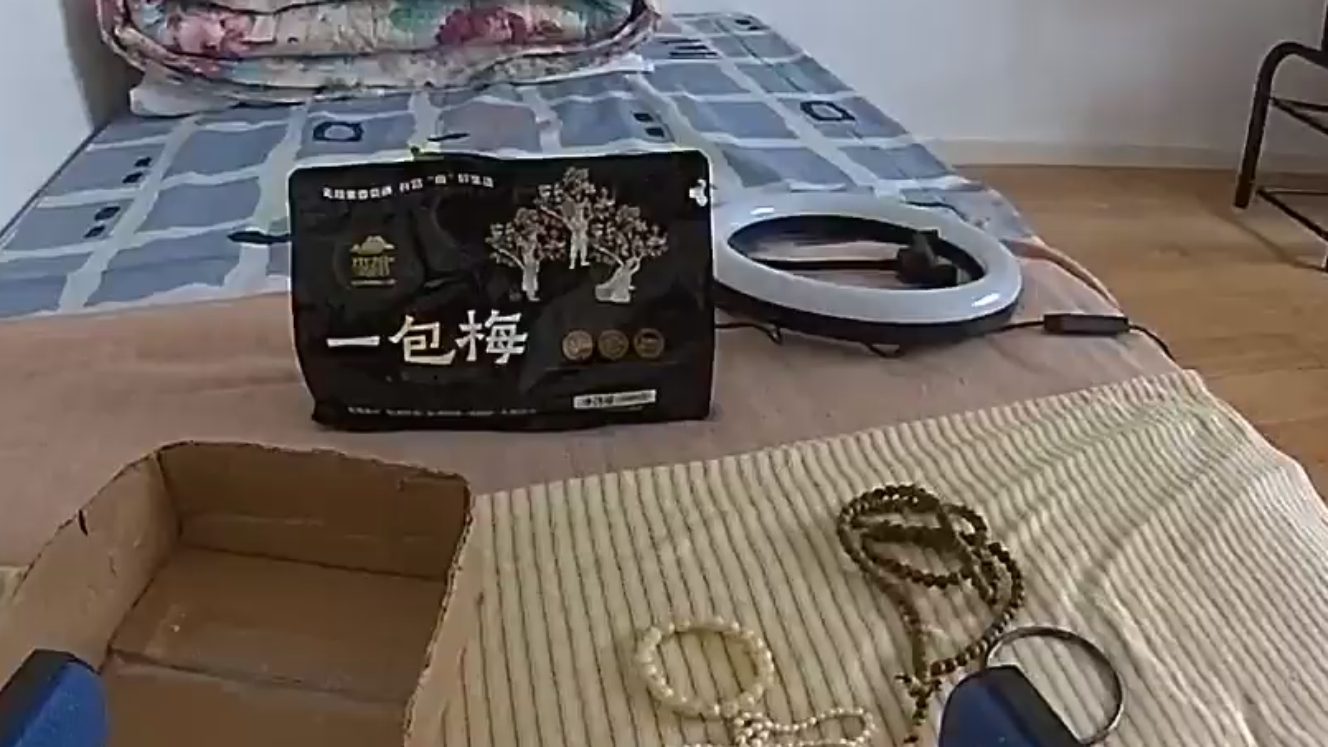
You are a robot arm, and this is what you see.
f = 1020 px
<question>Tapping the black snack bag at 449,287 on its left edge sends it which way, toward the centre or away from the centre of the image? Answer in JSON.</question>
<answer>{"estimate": "toward the centre"}</answer>
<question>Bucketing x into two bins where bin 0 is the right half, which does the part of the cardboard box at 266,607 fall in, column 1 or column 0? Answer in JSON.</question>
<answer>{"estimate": "column 1"}</answer>
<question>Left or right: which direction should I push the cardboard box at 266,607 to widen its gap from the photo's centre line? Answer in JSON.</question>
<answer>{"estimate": "left"}</answer>
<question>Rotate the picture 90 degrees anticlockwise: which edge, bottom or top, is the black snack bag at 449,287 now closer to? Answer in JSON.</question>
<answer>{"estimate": "bottom"}</answer>
